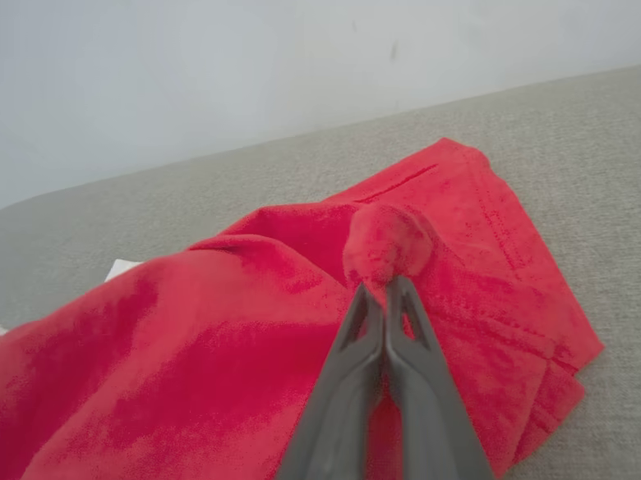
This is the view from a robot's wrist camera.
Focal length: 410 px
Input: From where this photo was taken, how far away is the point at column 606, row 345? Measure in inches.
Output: The point at column 606, row 345 sits about 5.0 in away.
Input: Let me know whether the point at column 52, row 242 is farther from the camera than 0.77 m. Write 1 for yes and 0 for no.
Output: 0
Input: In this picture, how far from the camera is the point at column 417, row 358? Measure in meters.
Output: The point at column 417, row 358 sits about 0.075 m away.
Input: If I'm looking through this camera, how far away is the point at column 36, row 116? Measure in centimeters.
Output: It's about 68.1 cm away.
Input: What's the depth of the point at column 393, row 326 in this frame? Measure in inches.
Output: Looks like 3.4 in.
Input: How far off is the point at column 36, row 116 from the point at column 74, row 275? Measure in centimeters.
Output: I get 46.3 cm.
